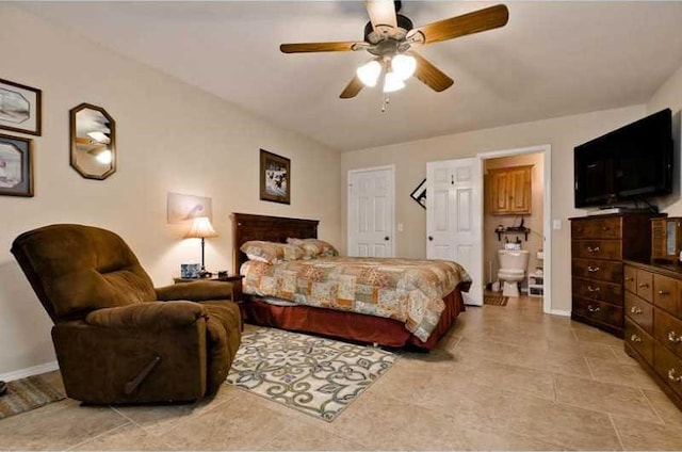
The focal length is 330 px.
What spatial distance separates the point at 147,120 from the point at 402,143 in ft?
11.7

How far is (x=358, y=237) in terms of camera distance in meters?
5.56

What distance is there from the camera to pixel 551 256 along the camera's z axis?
4.11m

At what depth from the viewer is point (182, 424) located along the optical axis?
162 cm

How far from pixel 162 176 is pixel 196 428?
2.23 m

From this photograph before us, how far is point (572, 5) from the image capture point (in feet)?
6.77

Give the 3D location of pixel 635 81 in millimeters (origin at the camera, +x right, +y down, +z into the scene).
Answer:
(2799, -1372, 3094)

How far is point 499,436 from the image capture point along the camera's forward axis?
1541 millimetres

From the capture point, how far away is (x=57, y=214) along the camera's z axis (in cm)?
233

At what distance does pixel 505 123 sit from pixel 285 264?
337 centimetres

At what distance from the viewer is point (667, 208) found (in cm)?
308

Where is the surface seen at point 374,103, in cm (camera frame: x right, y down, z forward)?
(38, -138, 367)

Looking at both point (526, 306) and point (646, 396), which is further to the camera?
point (526, 306)

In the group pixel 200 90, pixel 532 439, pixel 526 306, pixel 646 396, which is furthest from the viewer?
pixel 526 306

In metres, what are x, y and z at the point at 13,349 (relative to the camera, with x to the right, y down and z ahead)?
(-2.15, 0.81, 2.13)

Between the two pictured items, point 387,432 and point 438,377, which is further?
point 438,377

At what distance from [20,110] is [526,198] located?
6.28 m

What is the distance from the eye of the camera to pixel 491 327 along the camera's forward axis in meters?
3.38

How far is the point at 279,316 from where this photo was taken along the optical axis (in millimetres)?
3262

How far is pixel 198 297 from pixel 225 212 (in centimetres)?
148

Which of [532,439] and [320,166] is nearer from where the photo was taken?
[532,439]

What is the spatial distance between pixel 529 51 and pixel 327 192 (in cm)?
341

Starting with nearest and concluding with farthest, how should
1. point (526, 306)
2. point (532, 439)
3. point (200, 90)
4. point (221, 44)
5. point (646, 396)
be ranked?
point (532, 439) → point (646, 396) → point (221, 44) → point (200, 90) → point (526, 306)
